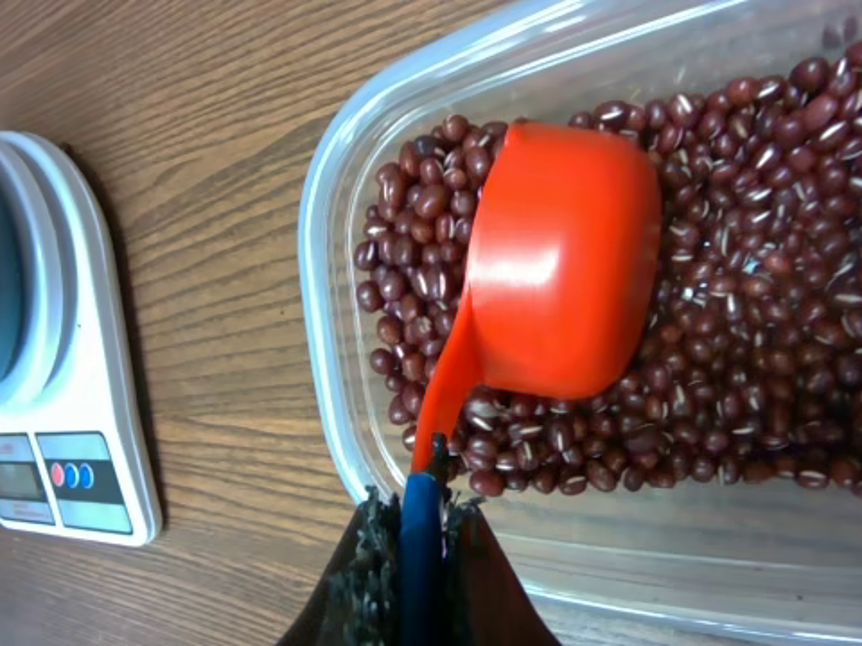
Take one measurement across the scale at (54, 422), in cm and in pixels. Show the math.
True size ≈ 21.3 cm
Edges: (0, 134), (76, 538)
Size in the image = √((76 - 0)² + (538 - 134)²) = 411 px
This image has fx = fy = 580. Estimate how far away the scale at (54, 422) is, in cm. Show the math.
Distance from the camera = focal length · true size / size in the image = 580 · 21.3 / 411 = 30.1 cm
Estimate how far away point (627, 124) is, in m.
0.137
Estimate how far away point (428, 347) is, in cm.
14.6
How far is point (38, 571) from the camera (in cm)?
36.9
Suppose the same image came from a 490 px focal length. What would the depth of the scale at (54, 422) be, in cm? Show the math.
Distance from the camera = focal length · true size / size in the image = 490 · 21.3 / 411 = 25.4 cm
